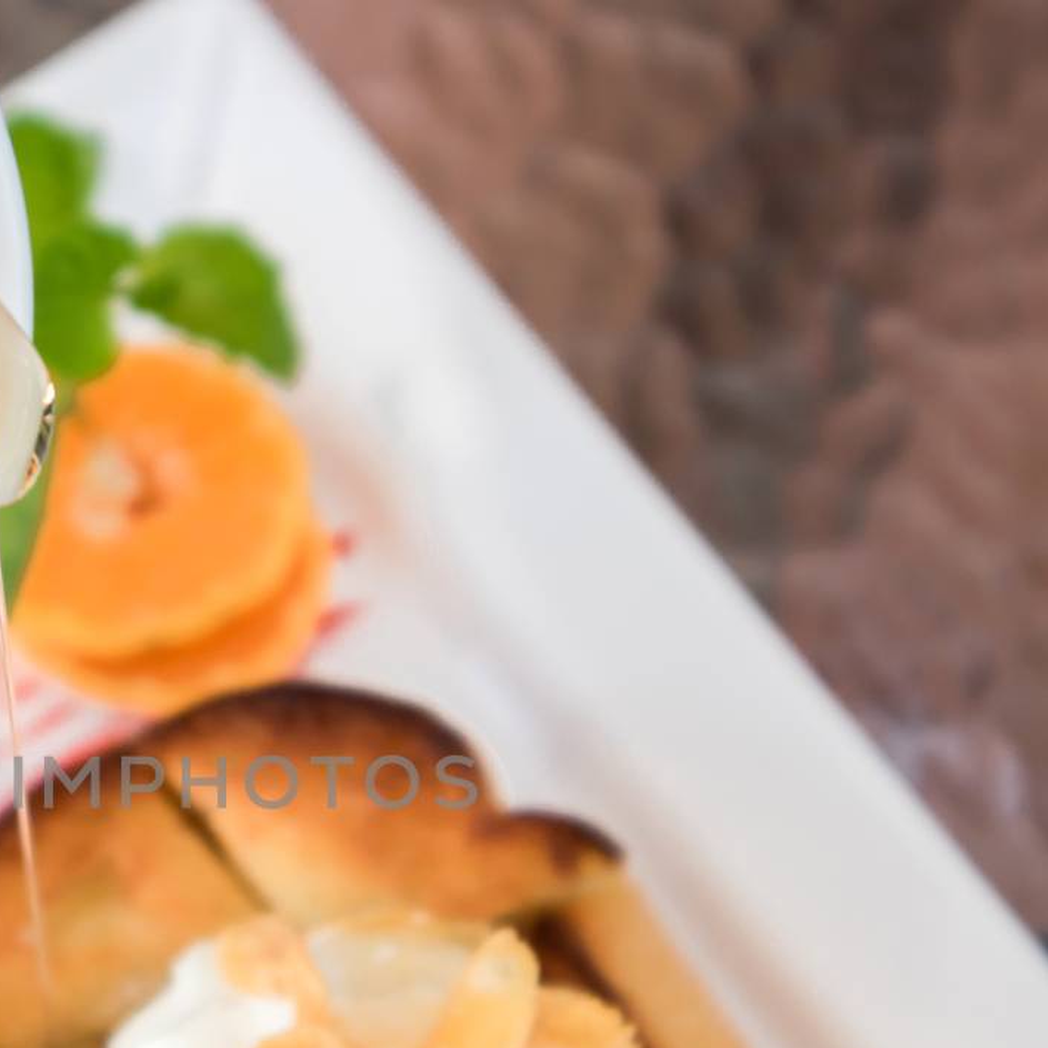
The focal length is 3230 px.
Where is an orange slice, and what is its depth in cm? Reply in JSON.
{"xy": [163, 509], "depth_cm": 38.7}
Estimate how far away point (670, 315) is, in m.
0.436
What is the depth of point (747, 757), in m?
0.380
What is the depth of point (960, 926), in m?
0.369
